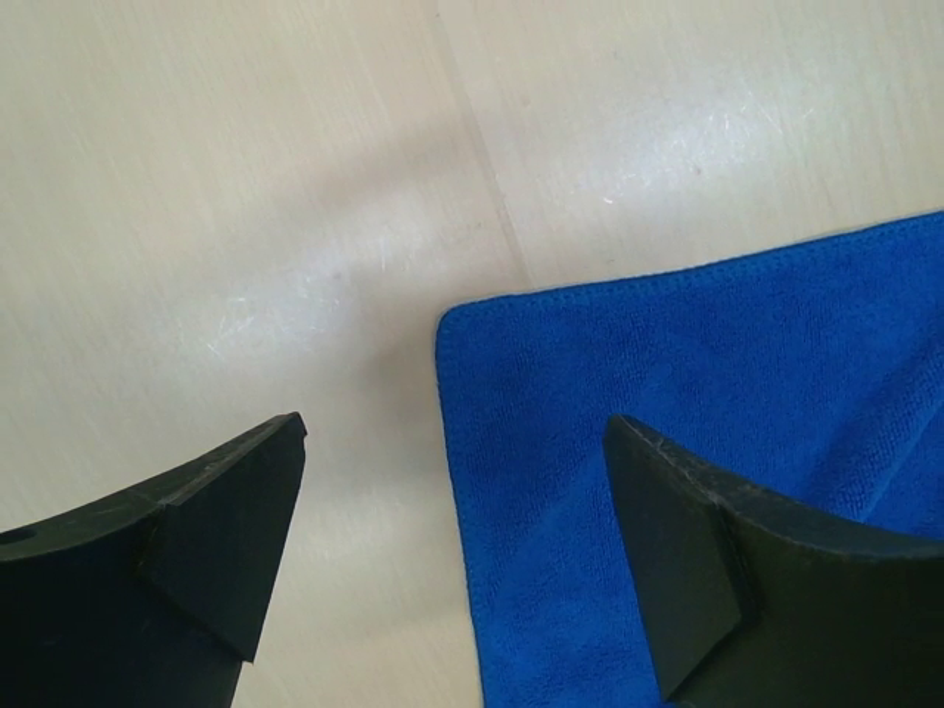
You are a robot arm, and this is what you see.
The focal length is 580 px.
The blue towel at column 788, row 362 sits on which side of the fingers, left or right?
right
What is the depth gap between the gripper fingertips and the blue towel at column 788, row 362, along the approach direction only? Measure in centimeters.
3.2 cm
